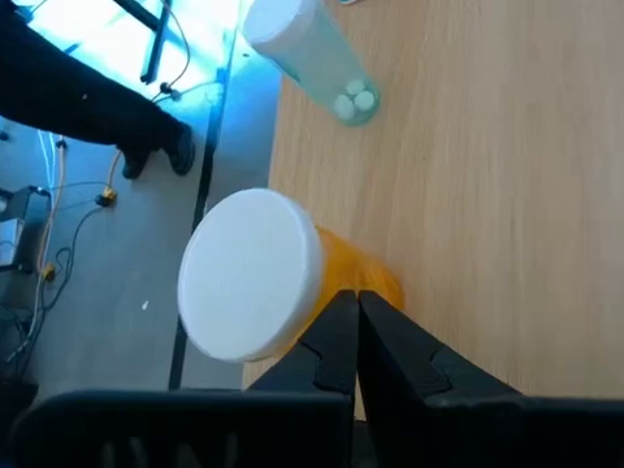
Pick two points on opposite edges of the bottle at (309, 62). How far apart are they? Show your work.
Physical span ≈ 2.6 cm
Edge pixels: (294, 80), (338, 29)
Apparent span = √((338 - 294)² + (80 - 29)²) = 67 px
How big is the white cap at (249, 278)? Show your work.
Physical span ≈ 4.6 cm
Edge pixels: (215, 356), (285, 197)
Apparent span = √((285 - 215)² + (356 - 197)²) = 174 px
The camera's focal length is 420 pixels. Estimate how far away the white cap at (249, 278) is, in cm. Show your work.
Depth = focal length · physical span / apparent span = 420 · 4.6 / 174 = 11.1 cm
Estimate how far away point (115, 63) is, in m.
2.621
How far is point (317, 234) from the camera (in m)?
0.111
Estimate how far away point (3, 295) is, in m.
2.743
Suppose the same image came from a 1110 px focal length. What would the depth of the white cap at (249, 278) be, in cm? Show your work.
Depth = focal length · physical span / apparent span = 1110 · 4.6 / 174 = 29.3 cm
